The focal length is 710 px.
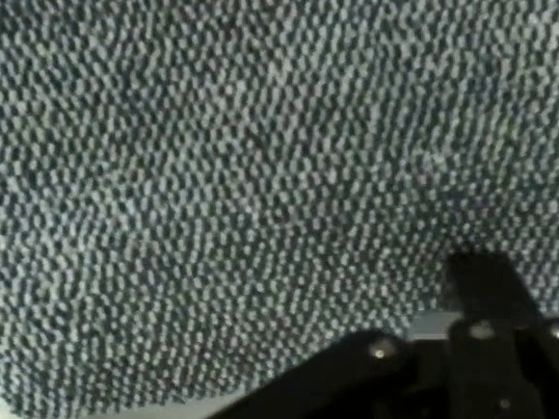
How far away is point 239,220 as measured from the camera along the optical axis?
16.9 centimetres

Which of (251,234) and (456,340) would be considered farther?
(251,234)

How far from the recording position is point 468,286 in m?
0.14

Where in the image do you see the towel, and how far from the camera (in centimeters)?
(337,114), 16.1 centimeters

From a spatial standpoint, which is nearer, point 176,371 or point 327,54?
point 327,54

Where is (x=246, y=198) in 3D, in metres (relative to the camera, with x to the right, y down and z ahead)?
(-0.007, -0.002, 0.168)

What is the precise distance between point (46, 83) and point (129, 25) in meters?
0.02

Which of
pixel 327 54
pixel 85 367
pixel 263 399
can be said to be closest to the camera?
pixel 263 399

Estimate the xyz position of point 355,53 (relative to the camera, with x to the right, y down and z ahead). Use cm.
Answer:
(1.7, -3.5, 15.8)

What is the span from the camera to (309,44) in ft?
0.52

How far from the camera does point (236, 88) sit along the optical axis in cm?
16.2

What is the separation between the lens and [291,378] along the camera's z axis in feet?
0.37

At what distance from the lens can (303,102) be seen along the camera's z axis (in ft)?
0.53

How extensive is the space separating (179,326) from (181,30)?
0.230 feet

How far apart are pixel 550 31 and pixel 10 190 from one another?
5.00 inches

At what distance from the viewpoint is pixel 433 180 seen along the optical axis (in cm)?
16.1

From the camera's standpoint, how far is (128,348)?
17.8 cm

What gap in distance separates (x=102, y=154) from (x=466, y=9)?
0.291 feet
